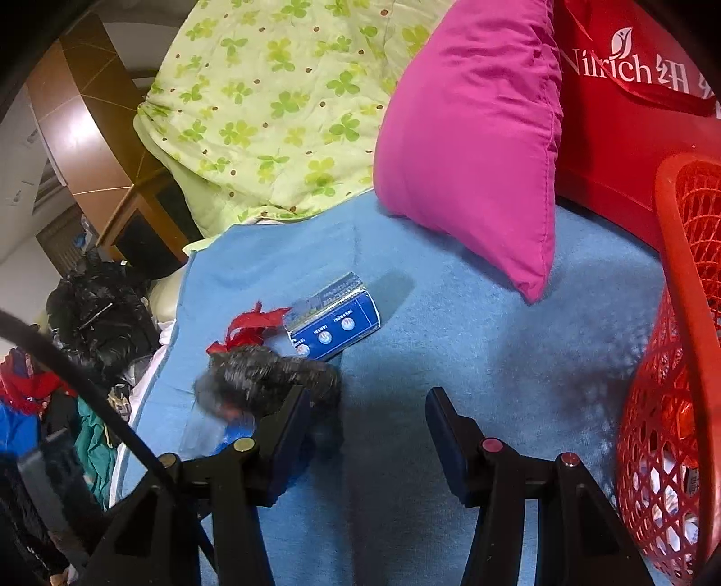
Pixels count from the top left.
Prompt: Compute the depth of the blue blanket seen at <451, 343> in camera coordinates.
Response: 21.9 centimetres

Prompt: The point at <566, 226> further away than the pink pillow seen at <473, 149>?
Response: Yes

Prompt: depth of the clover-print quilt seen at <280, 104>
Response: 66.9 centimetres

